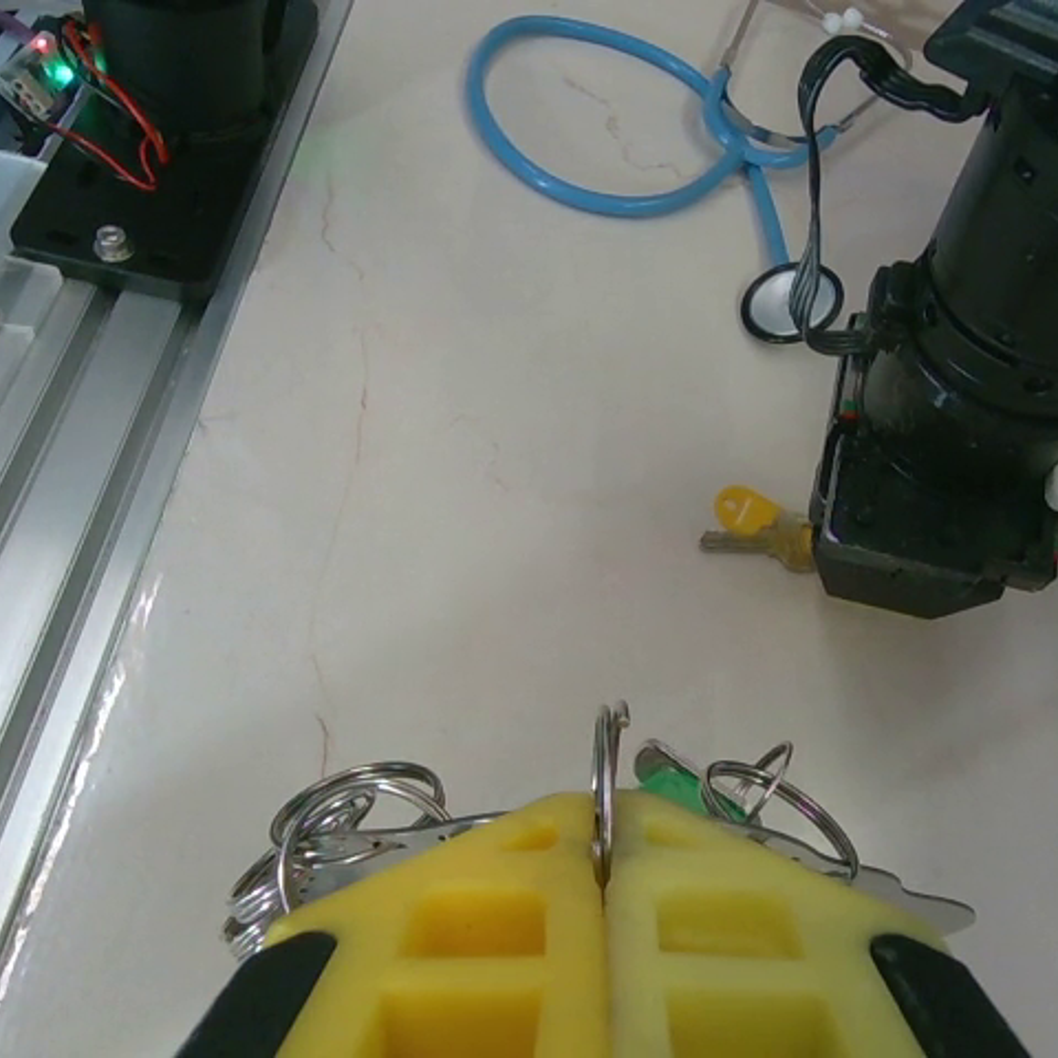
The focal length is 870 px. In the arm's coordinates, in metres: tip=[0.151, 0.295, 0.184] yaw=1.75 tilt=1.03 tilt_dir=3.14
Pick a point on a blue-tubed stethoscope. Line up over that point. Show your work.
Blue-tubed stethoscope: pixel (754, 148)
Where the gripper would land: (419, 962)
Error right in the picture ~ 0.130 m
Error up in the picture ~ 0.380 m
Picture right, in the arm's axes = (cos(yaw), sin(yaw)) = (cos(1.75), sin(1.75)) = (-0.178, 0.984)
Picture up, in the arm's axes = (-sin(yaw), cos(yaw)) = (-0.984, -0.178)
Move = error right * picture right + error up * picture up = 0.130 * (-0.178, 0.984) + 0.380 * (-0.984, -0.178) = (-0.397, 0.060) m
Target = tip + move = (0.151, 0.295) + (-0.397, 0.060) = (-0.246, 0.355) m
Length of the move = sqrt((-0.397)**2 + 0.060**2) = 0.402 m
Already lined up (within 0.02 m)? 0.402 >= 0.02, so no
